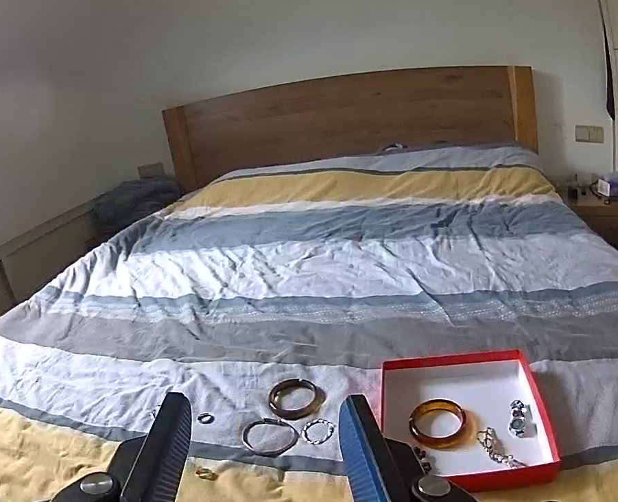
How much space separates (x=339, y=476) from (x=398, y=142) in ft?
5.657

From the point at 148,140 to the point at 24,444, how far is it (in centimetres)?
200.5

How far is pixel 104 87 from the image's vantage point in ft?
6.942

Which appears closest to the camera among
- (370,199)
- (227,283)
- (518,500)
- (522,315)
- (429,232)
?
(518,500)

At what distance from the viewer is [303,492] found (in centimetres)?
42.1

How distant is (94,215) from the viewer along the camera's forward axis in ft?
6.959

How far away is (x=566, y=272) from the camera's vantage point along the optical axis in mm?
832

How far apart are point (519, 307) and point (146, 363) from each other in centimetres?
70.4

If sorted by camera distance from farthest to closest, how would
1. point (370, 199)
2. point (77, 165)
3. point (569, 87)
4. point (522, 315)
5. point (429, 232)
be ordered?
1. point (77, 165)
2. point (569, 87)
3. point (370, 199)
4. point (429, 232)
5. point (522, 315)

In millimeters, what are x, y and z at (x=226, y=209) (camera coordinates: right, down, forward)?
(-326, -169, 1671)

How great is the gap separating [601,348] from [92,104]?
8.154 ft

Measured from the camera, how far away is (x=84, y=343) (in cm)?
79.5

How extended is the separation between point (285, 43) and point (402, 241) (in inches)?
51.31

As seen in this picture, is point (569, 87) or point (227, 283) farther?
point (569, 87)

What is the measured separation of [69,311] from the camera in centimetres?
95.5

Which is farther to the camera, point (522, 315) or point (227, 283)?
point (227, 283)

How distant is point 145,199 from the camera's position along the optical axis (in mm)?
2086

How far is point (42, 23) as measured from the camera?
1636 mm

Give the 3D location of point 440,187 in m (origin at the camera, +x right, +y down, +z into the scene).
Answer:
(0.499, -0.245, 1.539)

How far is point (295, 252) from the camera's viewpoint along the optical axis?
3.762 ft

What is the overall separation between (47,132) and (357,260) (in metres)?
1.700

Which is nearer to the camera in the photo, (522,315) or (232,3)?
(522,315)

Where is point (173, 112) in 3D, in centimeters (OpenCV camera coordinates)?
(-69.7, -75.4, 208.9)
